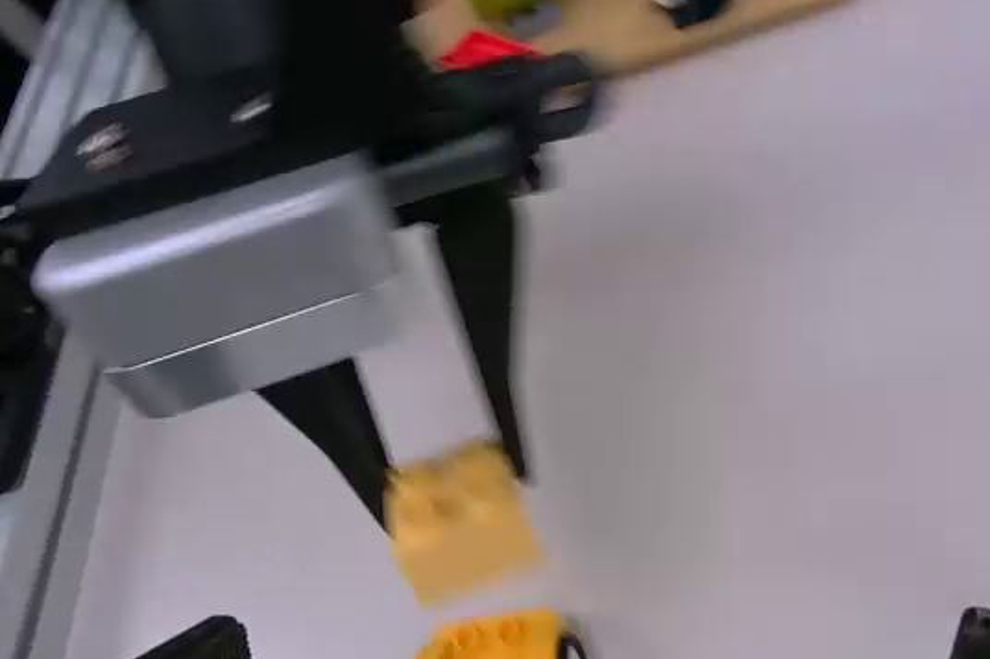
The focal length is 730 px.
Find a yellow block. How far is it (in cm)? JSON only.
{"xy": [462, 528], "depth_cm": 17.3}
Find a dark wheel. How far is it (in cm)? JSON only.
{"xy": [573, 658], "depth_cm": 27.4}
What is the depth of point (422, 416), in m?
0.35
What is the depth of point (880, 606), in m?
0.25
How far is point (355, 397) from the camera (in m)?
0.18
